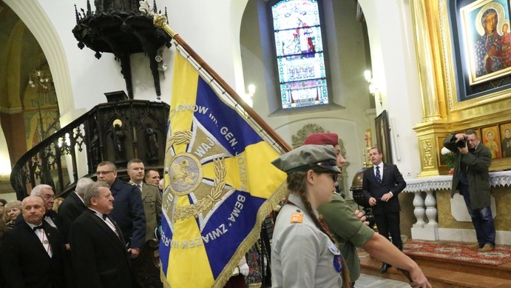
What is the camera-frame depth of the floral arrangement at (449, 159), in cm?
608.2
